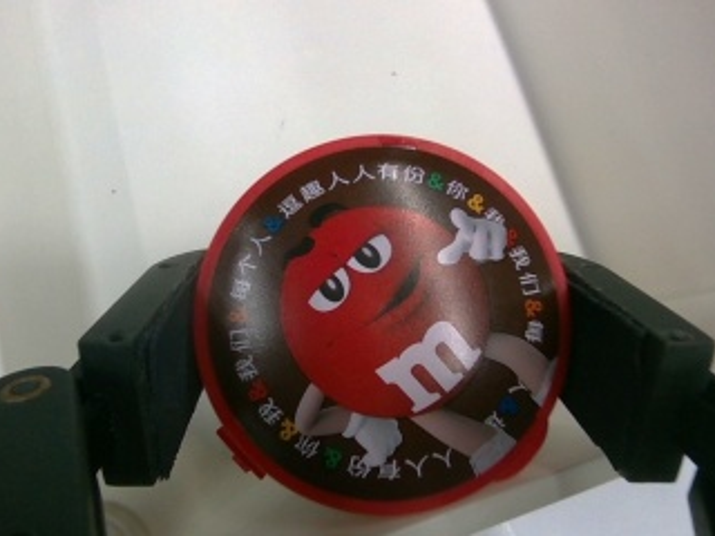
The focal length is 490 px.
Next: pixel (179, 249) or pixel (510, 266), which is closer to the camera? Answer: pixel (510, 266)
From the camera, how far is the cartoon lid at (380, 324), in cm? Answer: 7.1
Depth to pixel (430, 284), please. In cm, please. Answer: 7.2
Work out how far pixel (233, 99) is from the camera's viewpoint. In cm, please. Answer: 17.6
